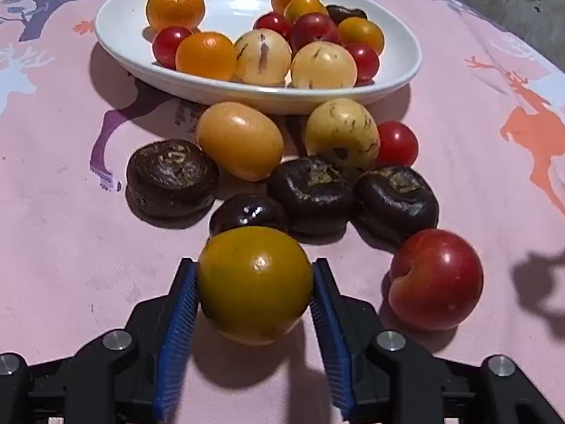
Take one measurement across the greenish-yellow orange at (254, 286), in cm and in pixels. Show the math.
True size ≈ 3.7 cm
Edge pixels: (254, 226), (254, 345)
Apparent size = 345 − 226 = 119 px
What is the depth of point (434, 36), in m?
0.38
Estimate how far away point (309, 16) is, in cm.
24.9
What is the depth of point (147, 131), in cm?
21.1
